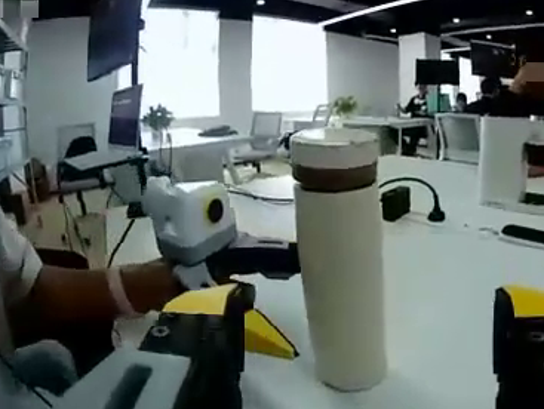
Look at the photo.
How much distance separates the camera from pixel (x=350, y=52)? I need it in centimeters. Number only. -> 553.5
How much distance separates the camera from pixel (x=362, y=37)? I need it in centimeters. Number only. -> 554.3
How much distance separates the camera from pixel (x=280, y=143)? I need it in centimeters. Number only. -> 341.8
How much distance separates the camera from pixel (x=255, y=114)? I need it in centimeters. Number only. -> 399.4
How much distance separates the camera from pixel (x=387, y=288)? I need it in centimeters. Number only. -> 40.2
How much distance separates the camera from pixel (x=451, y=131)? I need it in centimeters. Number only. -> 216.9
